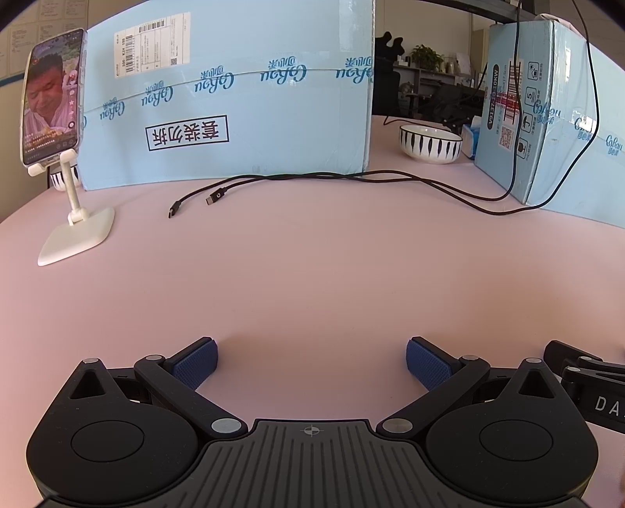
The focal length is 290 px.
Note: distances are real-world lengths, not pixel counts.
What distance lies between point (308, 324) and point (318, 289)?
0.031m

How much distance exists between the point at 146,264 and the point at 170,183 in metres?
0.202

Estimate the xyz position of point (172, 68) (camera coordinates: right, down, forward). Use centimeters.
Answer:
(-17.7, -25.4, 27.1)

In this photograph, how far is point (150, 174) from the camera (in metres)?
0.365

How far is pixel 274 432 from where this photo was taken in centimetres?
5.7

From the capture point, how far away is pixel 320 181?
0.345 meters

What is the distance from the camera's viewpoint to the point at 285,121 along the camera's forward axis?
0.314 metres

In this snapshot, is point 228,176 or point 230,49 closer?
point 230,49

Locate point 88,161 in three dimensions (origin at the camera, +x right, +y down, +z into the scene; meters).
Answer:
(-0.368, -0.179, 0.349)

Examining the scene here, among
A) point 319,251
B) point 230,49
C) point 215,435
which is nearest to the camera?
point 215,435

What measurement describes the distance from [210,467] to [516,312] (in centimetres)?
20.8

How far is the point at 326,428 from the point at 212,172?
37.2 centimetres

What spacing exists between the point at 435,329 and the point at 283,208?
0.189 metres

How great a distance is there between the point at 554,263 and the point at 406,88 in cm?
383.7

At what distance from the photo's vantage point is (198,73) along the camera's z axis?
0.277 m

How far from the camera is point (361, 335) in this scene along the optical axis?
0.529 ft

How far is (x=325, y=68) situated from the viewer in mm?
268

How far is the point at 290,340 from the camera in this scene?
0.159 meters

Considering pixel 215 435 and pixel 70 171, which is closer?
pixel 215 435

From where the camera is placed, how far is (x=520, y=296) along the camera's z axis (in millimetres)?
182

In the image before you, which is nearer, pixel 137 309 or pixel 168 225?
pixel 137 309

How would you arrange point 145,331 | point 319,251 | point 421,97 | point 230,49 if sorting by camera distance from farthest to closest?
point 421,97 → point 230,49 → point 319,251 → point 145,331

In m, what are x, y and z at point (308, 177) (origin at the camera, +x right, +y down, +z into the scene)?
(-0.005, -0.116, 0.352)
